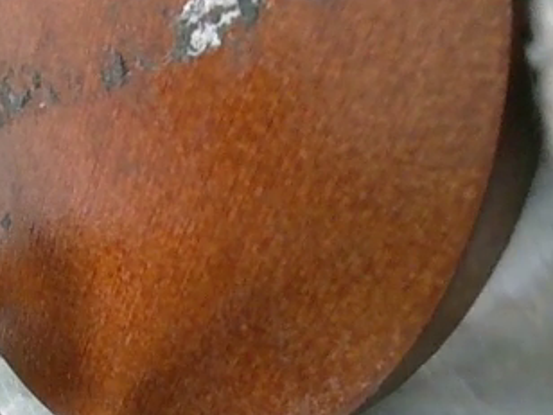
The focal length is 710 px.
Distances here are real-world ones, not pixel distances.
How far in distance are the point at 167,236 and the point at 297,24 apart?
3.0cm

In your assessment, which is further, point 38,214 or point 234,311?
point 38,214

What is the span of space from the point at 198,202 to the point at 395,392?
32 millimetres

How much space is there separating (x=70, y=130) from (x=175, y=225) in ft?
0.076

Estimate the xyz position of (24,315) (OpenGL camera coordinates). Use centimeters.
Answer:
(-4.1, -1.8, -11.0)

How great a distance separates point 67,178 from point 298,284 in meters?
0.041

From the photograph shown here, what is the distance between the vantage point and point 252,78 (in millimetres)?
75

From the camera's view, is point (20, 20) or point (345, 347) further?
point (20, 20)

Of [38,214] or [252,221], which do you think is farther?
[38,214]

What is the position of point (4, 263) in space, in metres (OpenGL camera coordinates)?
(-0.045, -0.009, -0.112)

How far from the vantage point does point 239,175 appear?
0.078 m

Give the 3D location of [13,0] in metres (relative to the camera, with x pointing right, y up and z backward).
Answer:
(-0.039, 0.031, -0.100)

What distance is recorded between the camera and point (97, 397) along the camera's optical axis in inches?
3.93

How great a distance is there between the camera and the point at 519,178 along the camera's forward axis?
68mm

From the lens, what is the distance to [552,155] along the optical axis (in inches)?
2.71

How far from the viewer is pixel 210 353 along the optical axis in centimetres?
8.4

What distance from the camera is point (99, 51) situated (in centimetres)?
9.0

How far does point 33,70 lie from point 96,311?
0.036m

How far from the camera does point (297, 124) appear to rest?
0.073 meters

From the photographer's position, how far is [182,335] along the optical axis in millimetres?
87

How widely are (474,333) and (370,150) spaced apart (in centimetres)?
2.3
